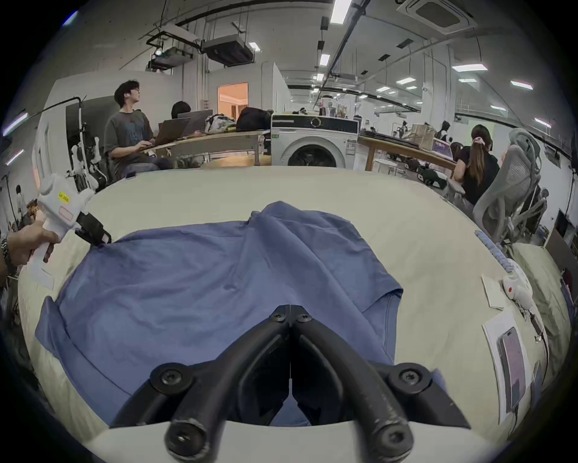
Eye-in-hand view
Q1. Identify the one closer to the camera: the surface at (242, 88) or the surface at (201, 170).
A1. The surface at (201, 170).

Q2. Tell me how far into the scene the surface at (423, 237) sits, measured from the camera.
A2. 33.5 centimeters.

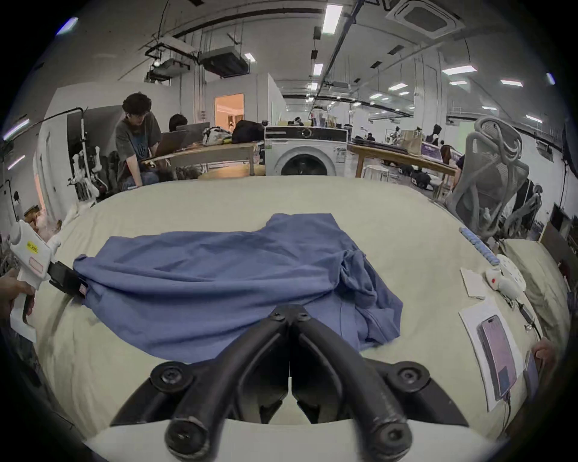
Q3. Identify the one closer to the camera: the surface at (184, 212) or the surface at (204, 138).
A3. The surface at (184, 212).

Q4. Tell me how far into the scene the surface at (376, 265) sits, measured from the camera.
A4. 29.4 centimeters.

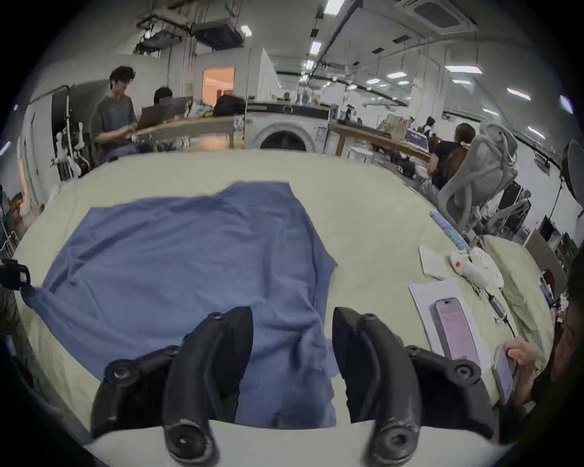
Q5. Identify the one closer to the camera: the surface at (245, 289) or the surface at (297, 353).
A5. The surface at (297, 353).

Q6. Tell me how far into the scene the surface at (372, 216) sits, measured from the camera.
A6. 41.3 centimeters.

